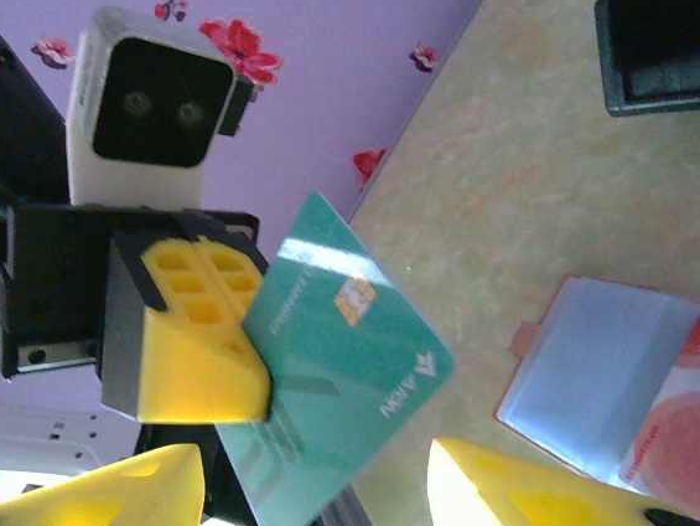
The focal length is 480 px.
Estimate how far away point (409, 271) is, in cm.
46.6
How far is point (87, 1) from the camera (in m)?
0.59
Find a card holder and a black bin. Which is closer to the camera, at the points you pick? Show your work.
Card holder: at (626, 380), depth ≈ 23.3 cm
Black bin: at (651, 39), depth ≈ 27.1 cm
Compare the depths: 23.3 < 27.1
Closer to the camera: card holder
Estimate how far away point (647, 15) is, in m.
0.28
